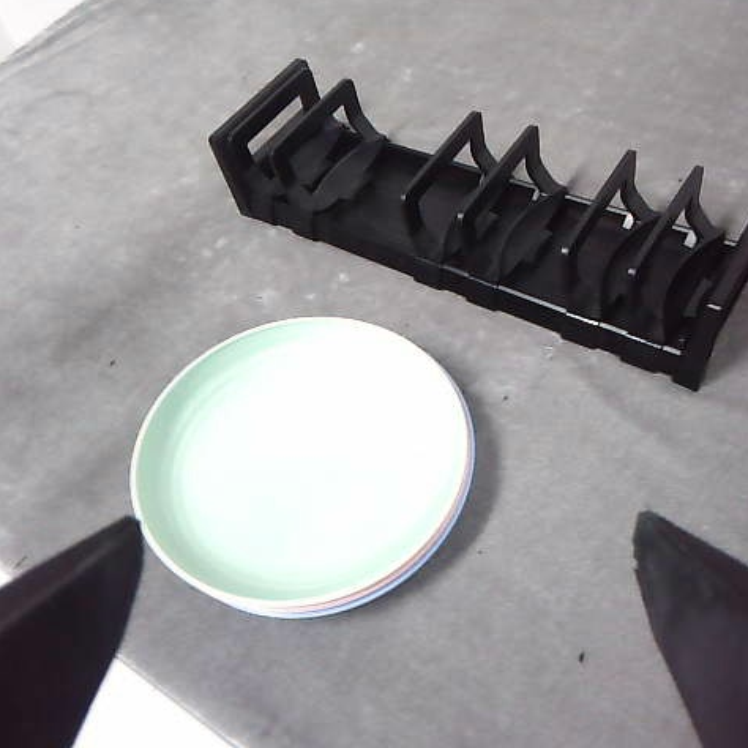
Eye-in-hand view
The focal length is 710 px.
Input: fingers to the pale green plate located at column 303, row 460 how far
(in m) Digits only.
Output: 0.343
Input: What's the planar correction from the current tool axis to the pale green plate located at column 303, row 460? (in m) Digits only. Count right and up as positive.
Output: -0.055, -0.151
